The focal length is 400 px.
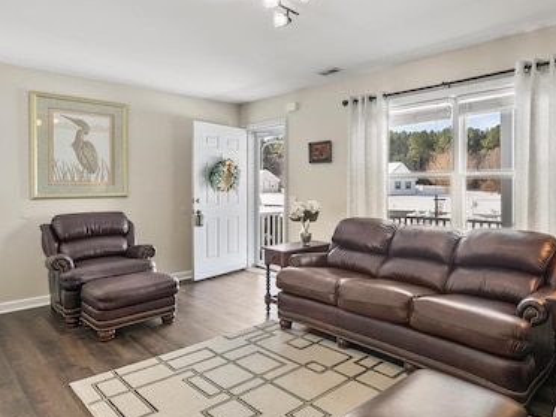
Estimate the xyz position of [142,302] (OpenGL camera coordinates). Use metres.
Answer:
(-1.16, -0.84, -3.92)

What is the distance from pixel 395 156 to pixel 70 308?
3.49 m

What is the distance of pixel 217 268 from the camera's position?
5935 mm

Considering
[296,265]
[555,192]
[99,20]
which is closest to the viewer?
[555,192]

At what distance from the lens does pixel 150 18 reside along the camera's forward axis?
3232 mm

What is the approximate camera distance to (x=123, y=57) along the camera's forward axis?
427cm

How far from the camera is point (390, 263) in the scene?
11.3 ft

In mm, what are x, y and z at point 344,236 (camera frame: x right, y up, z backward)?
(706, -283, -3993)

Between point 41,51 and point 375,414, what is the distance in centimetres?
438

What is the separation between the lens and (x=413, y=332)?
2.71 metres

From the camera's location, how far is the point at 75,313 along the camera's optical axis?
13.6ft

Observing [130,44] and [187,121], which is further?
[187,121]

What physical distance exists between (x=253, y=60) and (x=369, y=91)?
132 cm

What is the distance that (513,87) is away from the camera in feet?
10.2

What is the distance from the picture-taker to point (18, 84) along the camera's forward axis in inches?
188

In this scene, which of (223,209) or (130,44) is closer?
(130,44)

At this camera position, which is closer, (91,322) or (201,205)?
(91,322)

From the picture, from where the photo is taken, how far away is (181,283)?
5725 mm

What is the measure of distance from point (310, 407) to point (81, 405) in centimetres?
138

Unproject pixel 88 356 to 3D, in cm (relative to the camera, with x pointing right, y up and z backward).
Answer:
(-141, -114, -348)

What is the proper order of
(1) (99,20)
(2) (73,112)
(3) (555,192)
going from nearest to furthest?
1. (3) (555,192)
2. (1) (99,20)
3. (2) (73,112)

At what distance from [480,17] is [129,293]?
3.72 meters

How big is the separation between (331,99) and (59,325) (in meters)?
3.69
